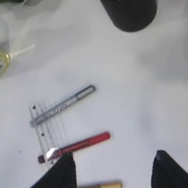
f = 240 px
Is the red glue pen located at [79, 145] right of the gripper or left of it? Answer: Left
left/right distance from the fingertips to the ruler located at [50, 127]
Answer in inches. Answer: 4.0 inches left
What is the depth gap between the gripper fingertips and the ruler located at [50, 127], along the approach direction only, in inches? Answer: 10.6 inches
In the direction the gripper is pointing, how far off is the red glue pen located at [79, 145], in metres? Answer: 0.233 metres
